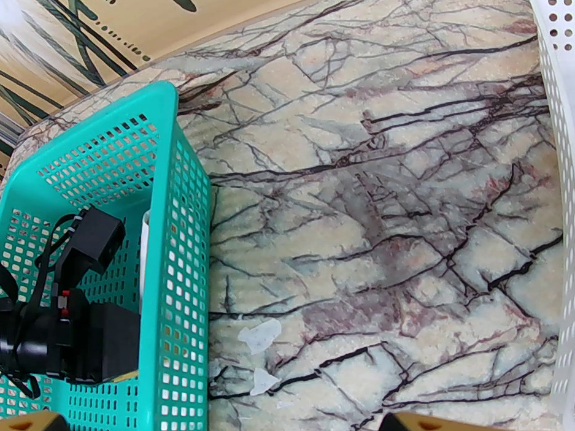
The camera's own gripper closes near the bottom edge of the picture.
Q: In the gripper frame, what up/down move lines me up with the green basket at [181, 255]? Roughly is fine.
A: 8cm down
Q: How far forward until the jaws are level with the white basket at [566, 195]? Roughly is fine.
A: ~11cm
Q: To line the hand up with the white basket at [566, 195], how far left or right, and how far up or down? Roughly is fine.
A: 20cm right, 1cm up
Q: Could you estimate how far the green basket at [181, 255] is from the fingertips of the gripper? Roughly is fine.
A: ~21cm
